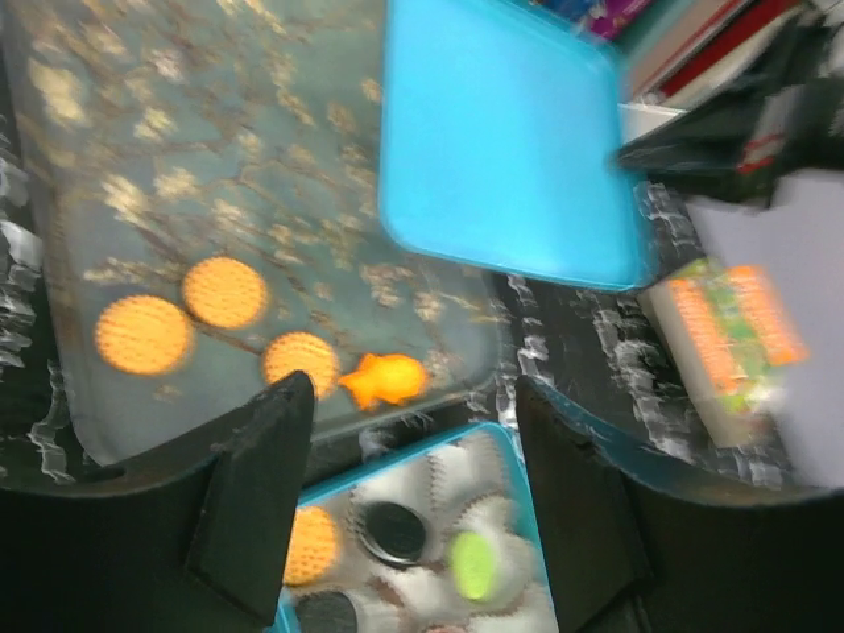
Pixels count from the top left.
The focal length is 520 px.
1. To drag the orange cookie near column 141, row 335 away from the blue lid, should I pull it leftward in the picture?
[a] no
[b] yes
b
2. To push the blue lid away from the orange cookie, which side of the blue lid does my hand go on, right or left, from the camera's view?
[a] left
[b] right
a
